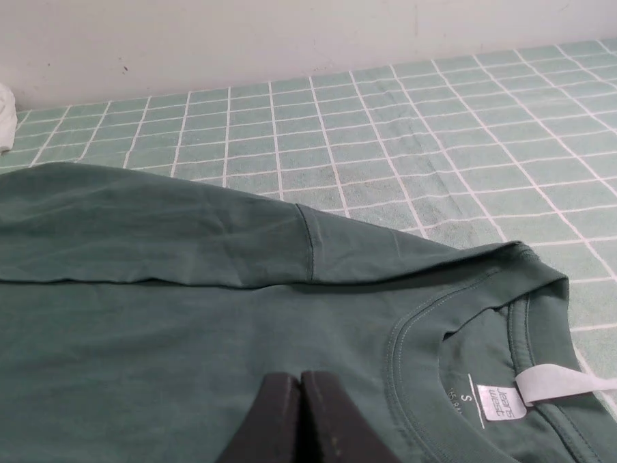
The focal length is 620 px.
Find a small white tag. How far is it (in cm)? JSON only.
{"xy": [499, 398], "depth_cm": 30.1}
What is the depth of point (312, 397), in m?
0.10
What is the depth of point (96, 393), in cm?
33.4
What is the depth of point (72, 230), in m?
0.47
